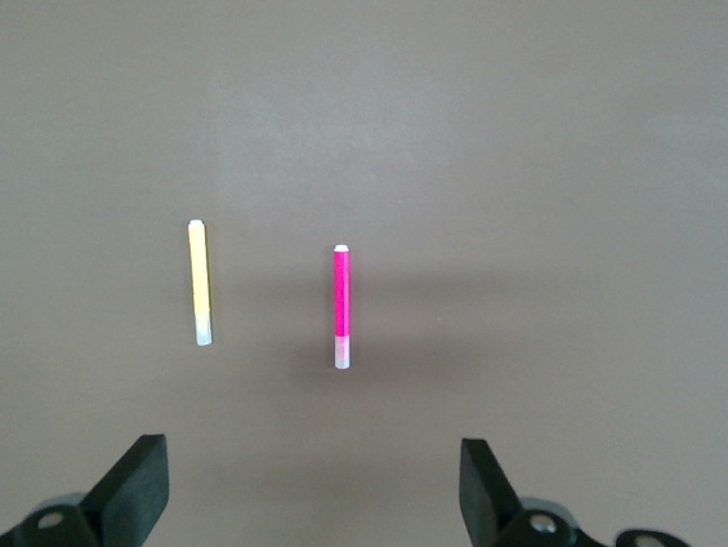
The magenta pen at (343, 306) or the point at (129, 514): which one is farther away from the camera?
the magenta pen at (343, 306)

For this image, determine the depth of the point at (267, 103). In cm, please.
Roughly 50.5 cm.

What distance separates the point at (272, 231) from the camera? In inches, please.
About 20.6 in.

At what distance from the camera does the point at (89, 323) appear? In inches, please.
The point at (89, 323) sits about 20.8 in away.

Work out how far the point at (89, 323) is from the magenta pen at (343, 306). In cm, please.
27.5 cm or so.

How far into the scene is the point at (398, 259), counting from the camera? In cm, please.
Its depth is about 53.4 cm.

